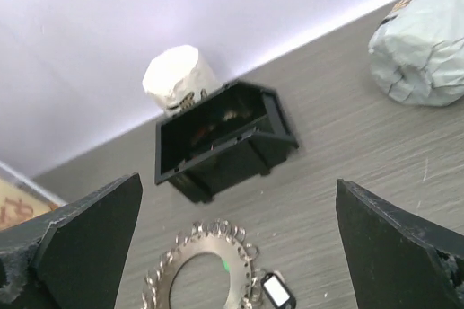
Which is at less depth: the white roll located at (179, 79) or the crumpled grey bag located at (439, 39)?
the crumpled grey bag
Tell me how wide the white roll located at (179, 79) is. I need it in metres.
0.098 m
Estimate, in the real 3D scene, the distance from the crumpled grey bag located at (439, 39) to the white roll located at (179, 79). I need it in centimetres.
33.3 cm
